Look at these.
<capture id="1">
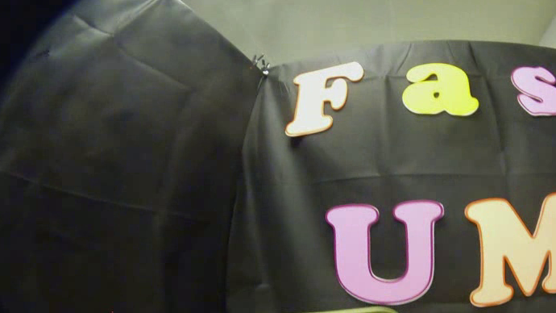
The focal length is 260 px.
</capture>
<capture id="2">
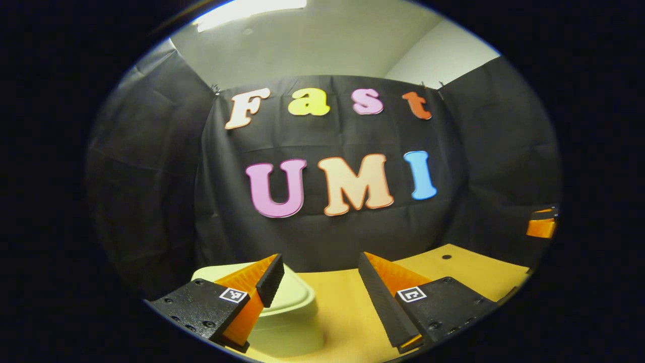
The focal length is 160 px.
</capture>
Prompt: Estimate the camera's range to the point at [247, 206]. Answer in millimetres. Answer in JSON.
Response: {"estimate_mm": 686}

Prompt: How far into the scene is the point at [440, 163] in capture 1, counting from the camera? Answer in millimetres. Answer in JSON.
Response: {"estimate_mm": 530}

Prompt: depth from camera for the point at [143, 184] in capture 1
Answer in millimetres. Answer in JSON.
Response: {"estimate_mm": 516}

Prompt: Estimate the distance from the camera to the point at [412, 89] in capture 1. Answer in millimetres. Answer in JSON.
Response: {"estimate_mm": 672}

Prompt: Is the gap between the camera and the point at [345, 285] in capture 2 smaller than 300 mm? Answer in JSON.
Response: {"estimate": false}

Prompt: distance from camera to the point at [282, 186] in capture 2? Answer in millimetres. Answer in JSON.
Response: {"estimate_mm": 695}

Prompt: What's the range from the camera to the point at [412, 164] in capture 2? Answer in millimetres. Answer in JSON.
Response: {"estimate_mm": 703}

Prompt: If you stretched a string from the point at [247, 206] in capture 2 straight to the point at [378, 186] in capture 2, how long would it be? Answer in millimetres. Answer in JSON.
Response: {"estimate_mm": 620}

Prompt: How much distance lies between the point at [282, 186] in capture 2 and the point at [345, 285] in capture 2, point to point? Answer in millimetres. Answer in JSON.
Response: {"estimate_mm": 554}

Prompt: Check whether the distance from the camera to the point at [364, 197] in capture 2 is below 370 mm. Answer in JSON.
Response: {"estimate": false}

